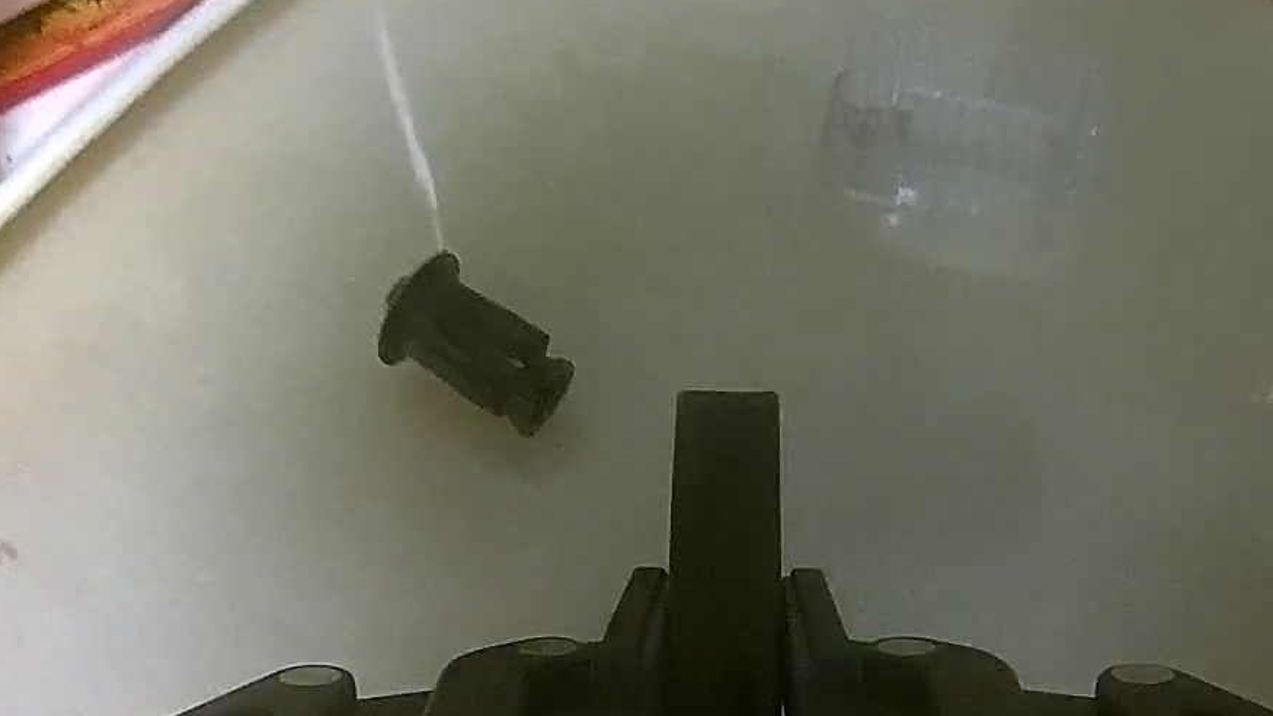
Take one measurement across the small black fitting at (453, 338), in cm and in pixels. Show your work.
Actual span ≈ 3.8 cm
Endpoints: (393, 287), (548, 417)
Span in pixels = √((548 − 393)² + (417 − 287)²) = 202 px
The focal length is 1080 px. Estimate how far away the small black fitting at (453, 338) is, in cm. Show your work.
Depth = focal length × actual span / span in pixels = 1080 × 3.8 / 202 = 20.3 cm
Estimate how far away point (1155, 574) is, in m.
0.21
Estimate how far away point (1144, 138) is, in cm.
26.7
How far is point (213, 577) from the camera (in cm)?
18.7
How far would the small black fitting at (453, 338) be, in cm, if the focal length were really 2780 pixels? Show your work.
Depth = focal length × actual span / span in pixels = 2780 × 3.8 / 202 = 52.3 cm
